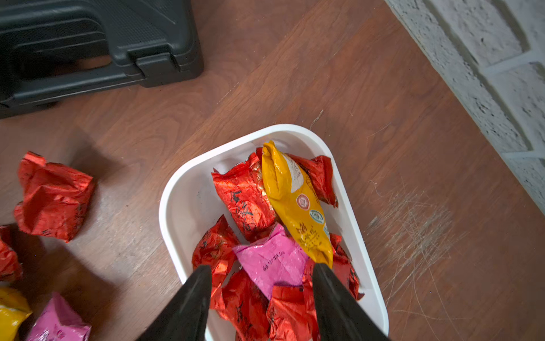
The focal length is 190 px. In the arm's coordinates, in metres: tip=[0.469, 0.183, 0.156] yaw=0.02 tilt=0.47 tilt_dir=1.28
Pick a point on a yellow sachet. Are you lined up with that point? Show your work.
Yellow sachet: pixel (297, 203)
Where the gripper would land: (249, 218)
Gap right in the image ≈ 0.040 m
Gap up in the image ≈ 0.019 m
Image right, in the arm's axes = (cos(yaw), sin(yaw)) = (cos(0.02), sin(0.02)) = (1.000, 0.020)
Image up, in the arm's axes = (-sin(yaw), cos(yaw)) = (-0.020, 1.000)
Move = gap right × image right + gap up × image up = 0.040 × (1.000, 0.020) + 0.019 × (-0.020, 1.000) = (0.040, 0.020) m
Goal = tip + move = (0.469, 0.183) + (0.040, 0.020) = (0.509, 0.203) m
Length of the move = √(0.040² + 0.020²) = 0.045 m
Lined up (within 0.02 m)? 0.045 ≥ 0.02, so no
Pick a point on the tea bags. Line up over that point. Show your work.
Tea bags: pixel (244, 195)
Where the gripper would land: (249, 218)
Gap right in the image ≈ -0.006 m
Gap up in the image ≈ 0.022 m
Image right, in the arm's axes = (cos(yaw), sin(yaw)) = (cos(0.02), sin(0.02)) = (1.000, 0.020)
Image up, in the arm's axes = (-sin(yaw), cos(yaw)) = (-0.020, 1.000)
Move = gap right × image right + gap up × image up = -0.006 × (1.000, 0.020) + 0.022 × (-0.020, 1.000) = (-0.006, 0.022) m
Goal = tip + move = (0.469, 0.183) + (-0.006, 0.022) = (0.463, 0.205) m
Length of the move = √((-0.006)² + 0.022²) = 0.023 m
Lined up already (within 0.02 m)? 0.023 ≥ 0.02, so no
